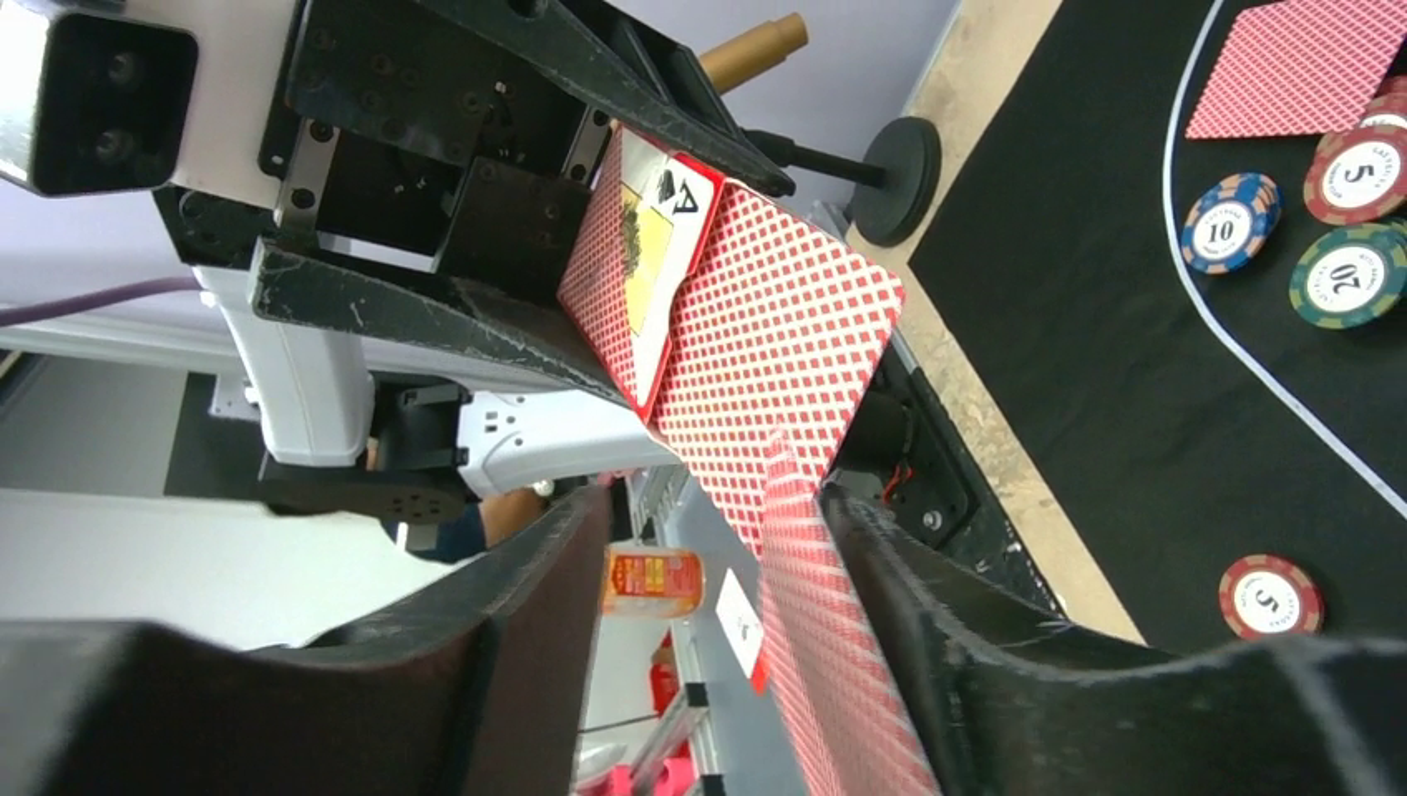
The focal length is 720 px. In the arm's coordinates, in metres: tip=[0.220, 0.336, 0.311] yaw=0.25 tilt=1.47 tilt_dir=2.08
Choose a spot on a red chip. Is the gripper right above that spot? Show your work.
Red chip: pixel (1273, 601)
Where the gripper would land: (746, 539)
Offset right in the image: about -0.061 m, after correcting for the viewing angle (in raw pixels, the point is right of the landing spot)
Offset up in the image: about 0.022 m, after correcting for the viewing angle (in raw pixels, the point is below the landing spot)
Image right, in the arm's axes = (cos(yaw), sin(yaw)) = (cos(0.25), sin(0.25)) = (0.969, 0.247)
Image up, in the arm's axes = (-sin(yaw), cos(yaw)) = (-0.247, 0.969)
Move = offset right * image right + offset up * image up = -0.061 * (0.969, 0.247) + 0.022 * (-0.247, 0.969) = (-0.065, 0.006) m
New position = tip + move = (0.220, 0.336) + (-0.065, 0.006) = (0.155, 0.342) m
Distance to move = sqrt((-0.065)^2 + 0.006^2) = 0.065 m
Lined up (within 0.02 m)? 0.065 >= 0.02, so no
